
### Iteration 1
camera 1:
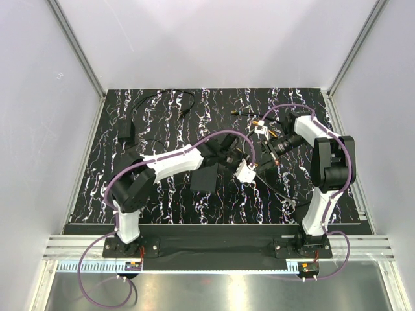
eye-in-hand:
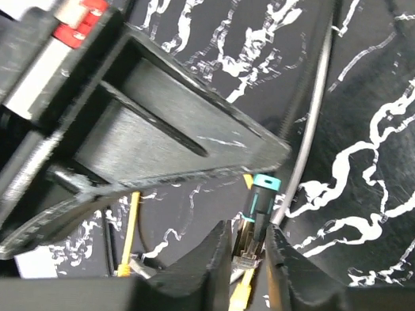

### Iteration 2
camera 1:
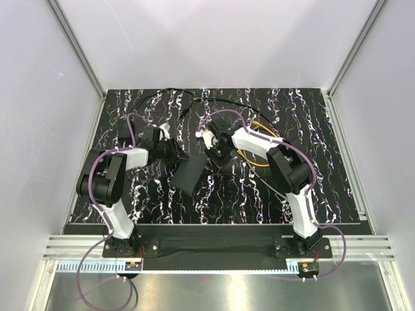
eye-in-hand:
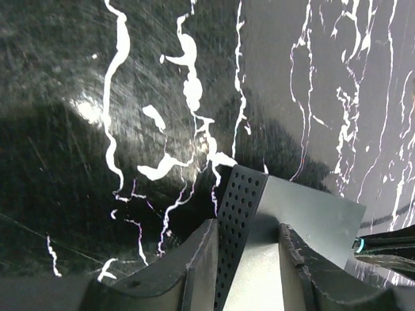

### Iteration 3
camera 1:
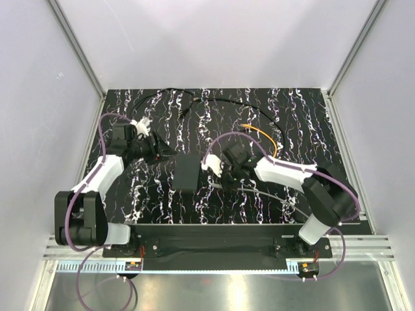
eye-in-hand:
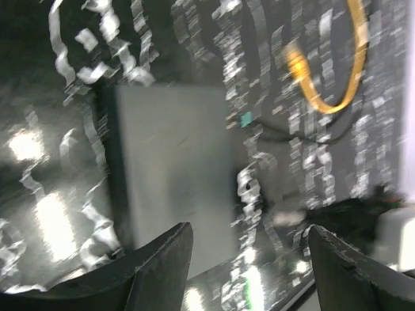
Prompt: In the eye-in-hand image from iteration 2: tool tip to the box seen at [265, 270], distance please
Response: 2.0cm.

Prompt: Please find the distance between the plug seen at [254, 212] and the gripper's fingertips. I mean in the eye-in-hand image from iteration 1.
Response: 1.6cm.

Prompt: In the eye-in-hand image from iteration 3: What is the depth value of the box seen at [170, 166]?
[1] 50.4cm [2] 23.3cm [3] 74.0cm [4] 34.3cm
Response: 2

